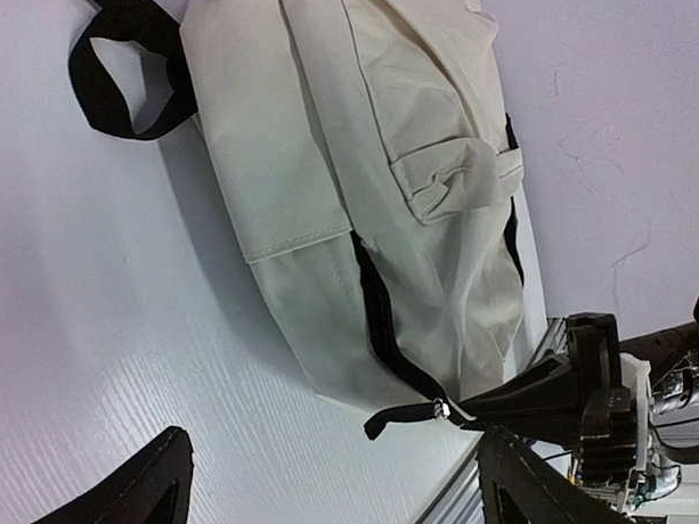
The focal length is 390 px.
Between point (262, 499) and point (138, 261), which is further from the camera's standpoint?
point (262, 499)

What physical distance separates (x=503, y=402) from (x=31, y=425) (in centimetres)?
26.3

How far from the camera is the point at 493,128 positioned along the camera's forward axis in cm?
28.1

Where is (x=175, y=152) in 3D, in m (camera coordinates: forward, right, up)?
(0.210, -0.104, 0.065)

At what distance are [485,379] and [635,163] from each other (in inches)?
21.49

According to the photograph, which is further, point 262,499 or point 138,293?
point 262,499

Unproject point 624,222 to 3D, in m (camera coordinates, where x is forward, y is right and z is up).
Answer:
(0.570, 0.489, 0.066)

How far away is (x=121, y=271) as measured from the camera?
0.599ft

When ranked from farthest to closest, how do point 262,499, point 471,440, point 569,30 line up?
point 569,30 → point 471,440 → point 262,499

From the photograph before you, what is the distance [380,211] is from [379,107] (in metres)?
0.053

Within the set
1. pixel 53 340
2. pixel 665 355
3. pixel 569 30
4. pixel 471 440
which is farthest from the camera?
pixel 569 30

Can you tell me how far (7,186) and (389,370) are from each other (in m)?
0.228

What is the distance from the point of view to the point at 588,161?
0.581m

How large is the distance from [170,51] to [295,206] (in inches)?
5.42

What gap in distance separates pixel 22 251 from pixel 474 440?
492mm

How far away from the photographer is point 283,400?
0.249 metres

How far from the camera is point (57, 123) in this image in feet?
0.518

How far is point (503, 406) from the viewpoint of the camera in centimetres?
21.4

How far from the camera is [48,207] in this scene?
0.155 metres

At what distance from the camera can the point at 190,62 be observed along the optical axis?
171 millimetres

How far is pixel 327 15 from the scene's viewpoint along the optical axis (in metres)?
0.168

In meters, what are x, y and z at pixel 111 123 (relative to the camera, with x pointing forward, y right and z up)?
(0.180, -0.133, 0.077)

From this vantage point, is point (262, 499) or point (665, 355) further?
point (262, 499)
